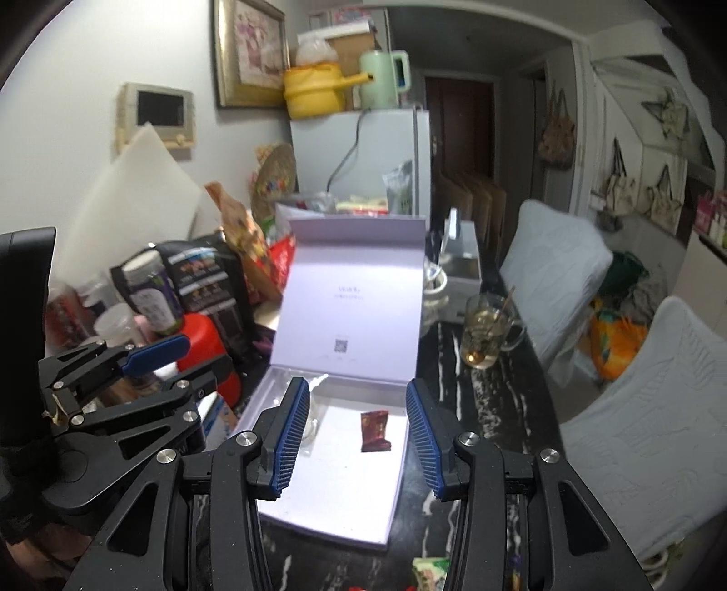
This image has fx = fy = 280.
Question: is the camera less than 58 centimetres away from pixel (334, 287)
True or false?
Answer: true

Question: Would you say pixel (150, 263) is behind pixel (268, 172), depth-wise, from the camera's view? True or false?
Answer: false

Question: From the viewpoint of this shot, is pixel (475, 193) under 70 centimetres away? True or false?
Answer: false

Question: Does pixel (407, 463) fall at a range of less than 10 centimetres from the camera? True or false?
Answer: false

